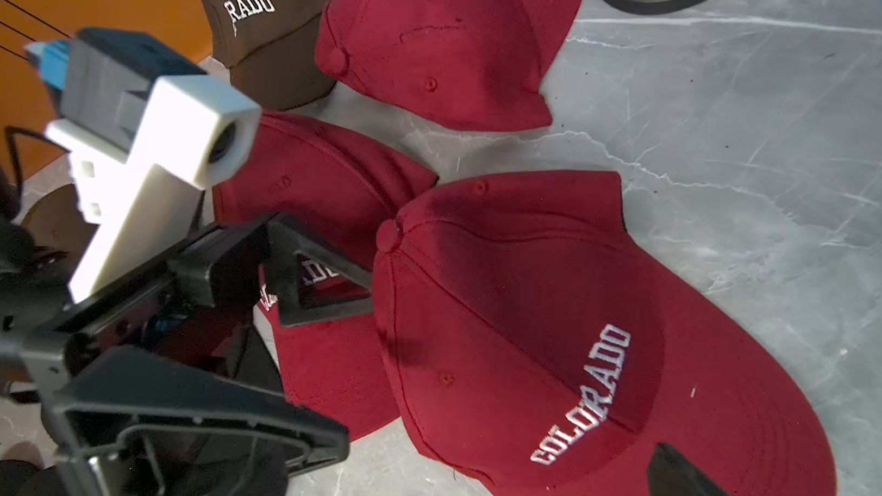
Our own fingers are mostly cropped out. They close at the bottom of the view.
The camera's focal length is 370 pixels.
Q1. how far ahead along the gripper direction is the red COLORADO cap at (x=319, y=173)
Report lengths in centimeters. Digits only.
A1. 18.6

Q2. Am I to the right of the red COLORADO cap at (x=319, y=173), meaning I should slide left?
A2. Yes

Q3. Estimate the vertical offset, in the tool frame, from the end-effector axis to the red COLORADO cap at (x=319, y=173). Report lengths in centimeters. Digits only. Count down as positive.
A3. -2.2

